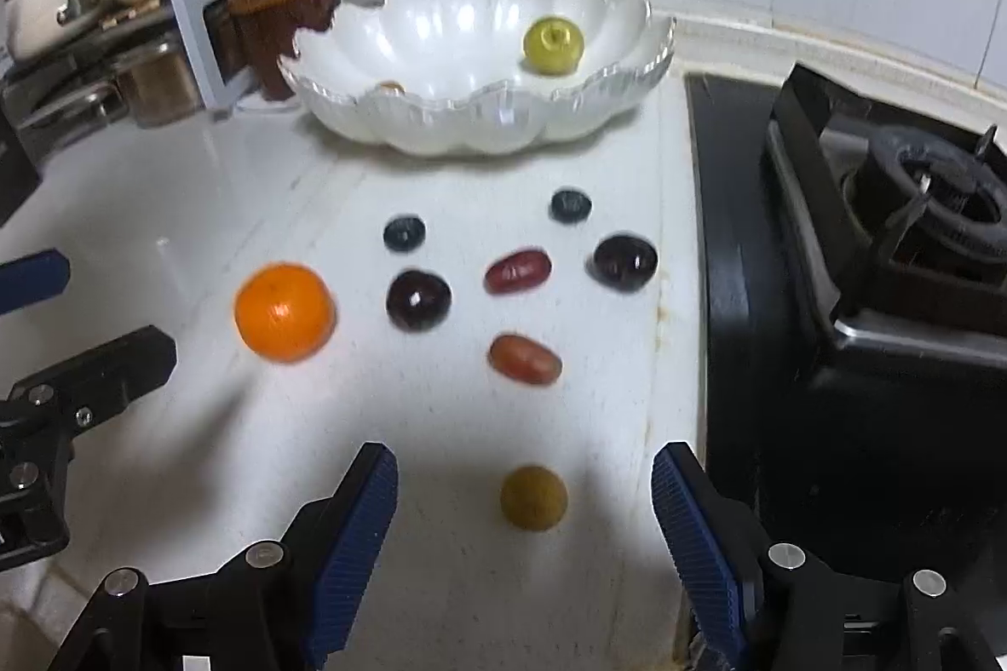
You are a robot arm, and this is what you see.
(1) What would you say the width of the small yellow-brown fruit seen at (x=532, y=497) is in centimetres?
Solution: 2.2 cm
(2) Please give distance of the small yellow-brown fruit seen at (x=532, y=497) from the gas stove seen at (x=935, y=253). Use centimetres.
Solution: 23.1 cm
